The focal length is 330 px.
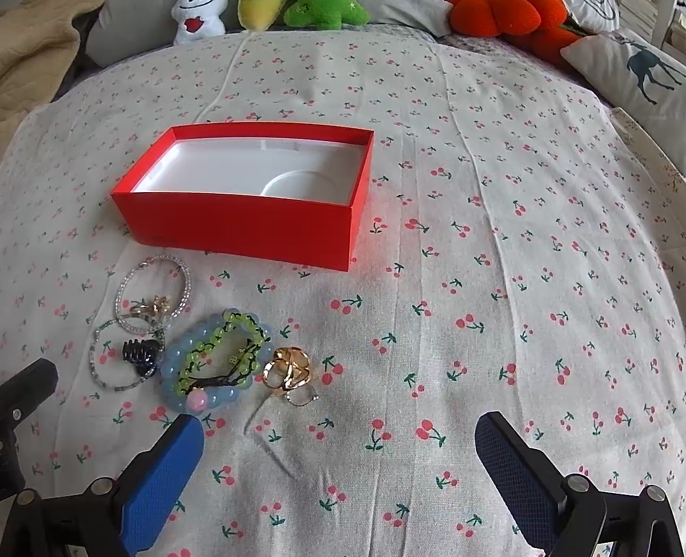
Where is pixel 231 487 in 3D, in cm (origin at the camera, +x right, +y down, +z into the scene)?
(-5.8, 10.4, 13.3)

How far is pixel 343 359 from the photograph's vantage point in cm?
17.9

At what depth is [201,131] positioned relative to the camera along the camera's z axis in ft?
0.782

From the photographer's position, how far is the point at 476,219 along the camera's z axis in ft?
0.805

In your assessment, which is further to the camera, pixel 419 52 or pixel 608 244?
pixel 419 52

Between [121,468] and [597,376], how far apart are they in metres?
0.316

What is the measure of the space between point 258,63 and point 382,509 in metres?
0.503

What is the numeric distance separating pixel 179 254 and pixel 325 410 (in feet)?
0.517

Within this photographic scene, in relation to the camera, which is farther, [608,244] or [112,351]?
[608,244]

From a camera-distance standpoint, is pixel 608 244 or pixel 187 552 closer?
pixel 187 552

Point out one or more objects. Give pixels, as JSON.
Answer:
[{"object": "bead bracelets", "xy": [215, 364]}]

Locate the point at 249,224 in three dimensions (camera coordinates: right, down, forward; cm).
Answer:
(-5.7, -3.4, 19.2)

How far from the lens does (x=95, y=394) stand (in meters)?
0.155

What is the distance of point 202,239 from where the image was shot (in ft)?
0.695

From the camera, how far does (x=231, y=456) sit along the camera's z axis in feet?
0.467

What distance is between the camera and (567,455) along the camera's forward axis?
0.462 ft

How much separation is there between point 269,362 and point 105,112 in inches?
19.35

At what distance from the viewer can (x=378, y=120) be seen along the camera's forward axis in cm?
31.6
